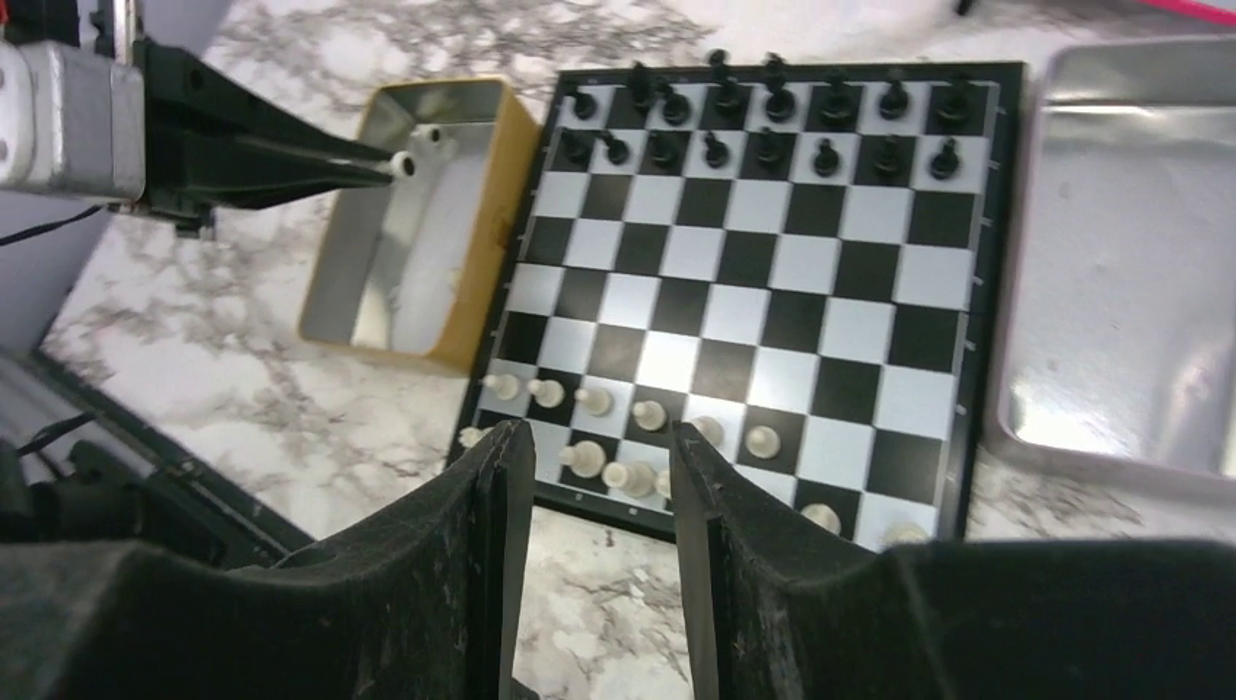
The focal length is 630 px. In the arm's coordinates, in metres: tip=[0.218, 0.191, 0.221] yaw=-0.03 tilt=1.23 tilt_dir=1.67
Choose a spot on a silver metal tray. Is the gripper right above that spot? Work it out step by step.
Silver metal tray: at (1109, 409)
Spot straight below the gripper: (744, 510)
Gap right in the image ~ 0.170 m
Gap up in the image ~ 0.037 m
Image right, in the arm's axes = (cos(yaw), sin(yaw)) = (cos(-0.03), sin(-0.03)) = (1.000, -0.030)
Image up, in the arm's axes = (-sin(yaw), cos(yaw)) = (0.030, 1.000)
Move = gap right * image right + gap up * image up = 0.170 * (1.000, -0.030) + 0.037 * (0.030, 1.000) = (0.171, 0.032) m
New position = tip + move = (0.218, 0.191) + (0.171, 0.032) = (0.389, 0.223) m
Distance to move = sqrt(0.171**2 + 0.032**2) = 0.174 m
Lined up (within 0.02 m)? 0.174 >= 0.02, so no
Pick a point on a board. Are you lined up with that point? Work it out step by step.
Board: at (752, 292)
Spot straight below the gripper: (744, 510)
Gap right in the image ~ 0.016 m
Gap up in the image ~ 0.113 m
Image right, in the arm's axes = (cos(yaw), sin(yaw)) = (cos(-0.03), sin(-0.03)) = (1.000, -0.030)
Image up, in the arm's axes = (-sin(yaw), cos(yaw)) = (0.030, 1.000)
Move = gap right * image right + gap up * image up = 0.016 * (1.000, -0.030) + 0.113 * (0.030, 1.000) = (0.019, 0.113) m
New position = tip + move = (0.218, 0.191) + (0.019, 0.113) = (0.237, 0.304) m
Distance to move = sqrt(0.019**2 + 0.113**2) = 0.115 m
Lined up (within 0.02 m)? 0.115 >= 0.02, so no
